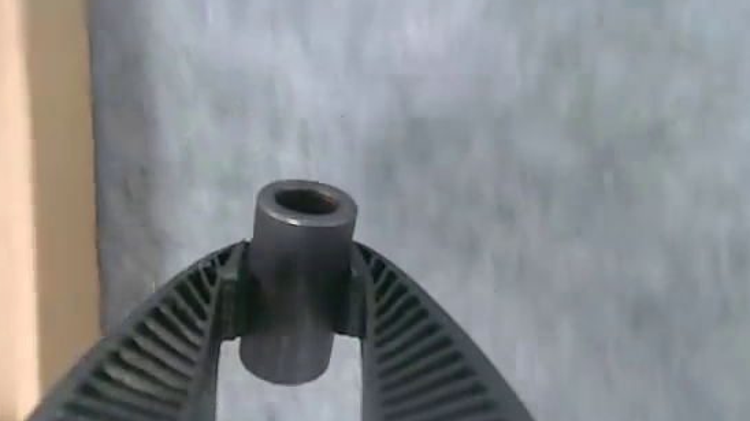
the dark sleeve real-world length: 4.0 cm
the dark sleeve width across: 1.8 cm
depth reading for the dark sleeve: 11.4 cm
